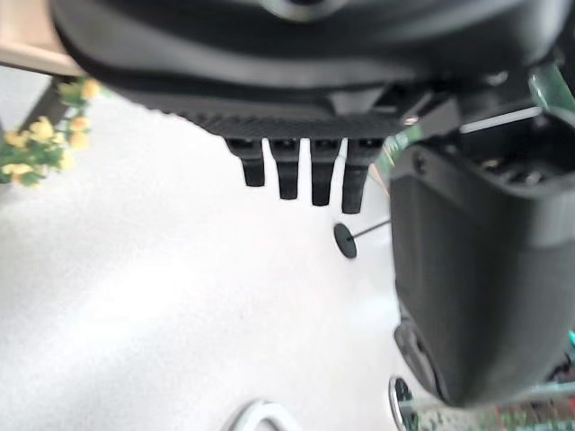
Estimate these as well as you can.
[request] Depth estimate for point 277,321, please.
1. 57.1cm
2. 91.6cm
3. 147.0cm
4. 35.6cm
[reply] 2. 91.6cm
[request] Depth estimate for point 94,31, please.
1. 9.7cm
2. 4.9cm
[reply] 2. 4.9cm
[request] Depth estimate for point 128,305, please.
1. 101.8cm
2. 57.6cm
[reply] 2. 57.6cm
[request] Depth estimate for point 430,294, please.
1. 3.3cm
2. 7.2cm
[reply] 2. 7.2cm
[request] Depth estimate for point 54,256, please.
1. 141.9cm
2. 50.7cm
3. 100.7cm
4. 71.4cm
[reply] 2. 50.7cm
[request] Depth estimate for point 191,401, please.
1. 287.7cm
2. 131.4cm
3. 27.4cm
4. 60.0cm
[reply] 4. 60.0cm
